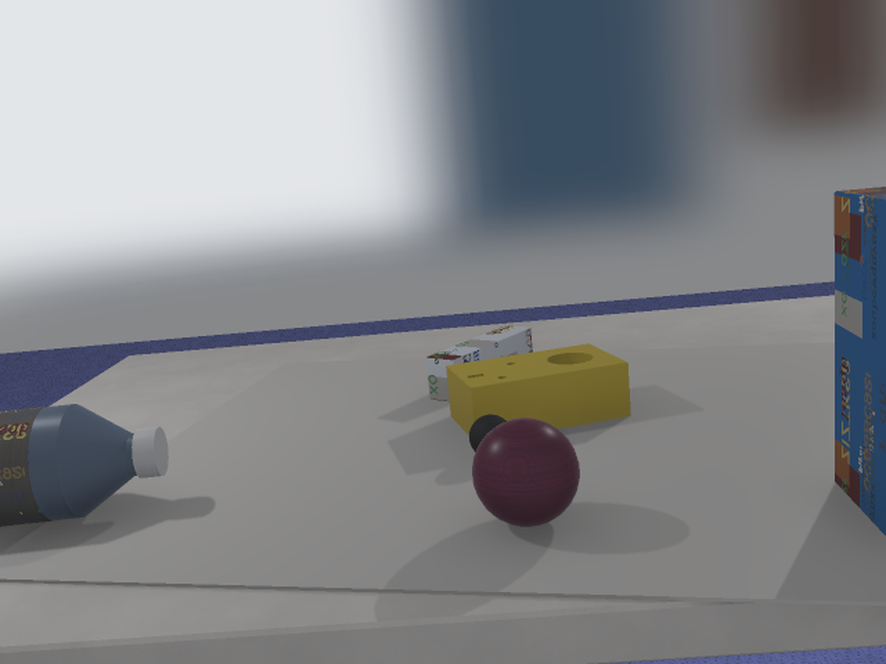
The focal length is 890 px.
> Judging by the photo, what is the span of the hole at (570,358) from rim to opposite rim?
34 millimeters
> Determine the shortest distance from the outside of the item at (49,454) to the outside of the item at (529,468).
195 millimeters
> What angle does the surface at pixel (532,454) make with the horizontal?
51 deg
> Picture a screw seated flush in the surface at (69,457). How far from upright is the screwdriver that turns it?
71 deg
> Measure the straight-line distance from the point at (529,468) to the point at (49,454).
276 millimeters
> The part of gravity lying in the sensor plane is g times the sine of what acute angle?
78 deg
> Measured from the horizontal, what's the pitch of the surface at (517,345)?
90 deg
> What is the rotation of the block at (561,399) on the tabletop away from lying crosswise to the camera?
14 deg
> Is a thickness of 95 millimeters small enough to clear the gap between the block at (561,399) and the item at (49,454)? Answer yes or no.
Yes
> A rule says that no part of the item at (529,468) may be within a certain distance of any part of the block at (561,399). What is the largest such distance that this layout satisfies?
106 millimeters
